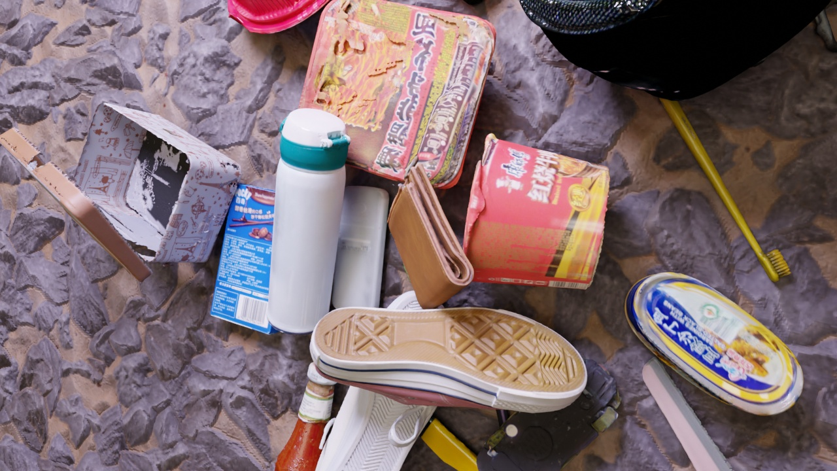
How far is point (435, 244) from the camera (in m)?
0.51
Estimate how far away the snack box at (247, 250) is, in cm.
68.2
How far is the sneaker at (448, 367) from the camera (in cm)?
54.0
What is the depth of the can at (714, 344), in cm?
51.0
